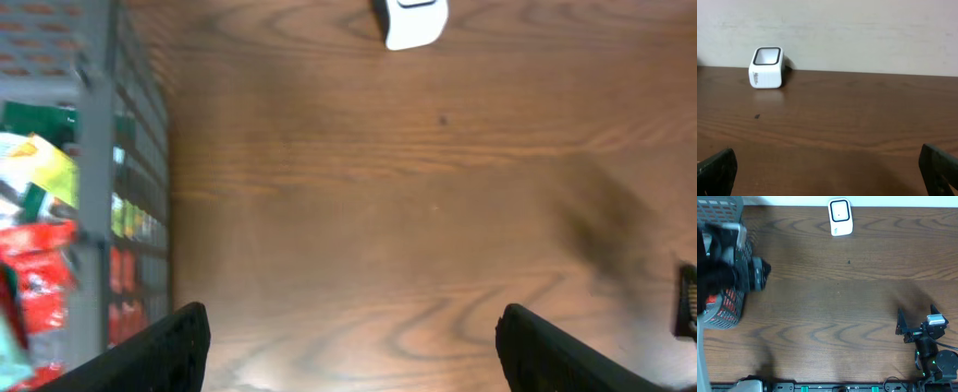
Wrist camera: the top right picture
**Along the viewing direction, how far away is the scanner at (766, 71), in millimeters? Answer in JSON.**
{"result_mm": 480}

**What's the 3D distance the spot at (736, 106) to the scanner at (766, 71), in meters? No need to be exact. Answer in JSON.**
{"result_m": 0.12}

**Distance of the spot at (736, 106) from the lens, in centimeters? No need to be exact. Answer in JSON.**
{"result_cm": 44}

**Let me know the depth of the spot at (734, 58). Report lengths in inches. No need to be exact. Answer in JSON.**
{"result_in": 25}

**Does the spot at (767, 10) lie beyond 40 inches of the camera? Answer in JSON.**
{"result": false}

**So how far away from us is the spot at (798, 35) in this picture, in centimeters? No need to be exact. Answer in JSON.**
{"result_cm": 57}

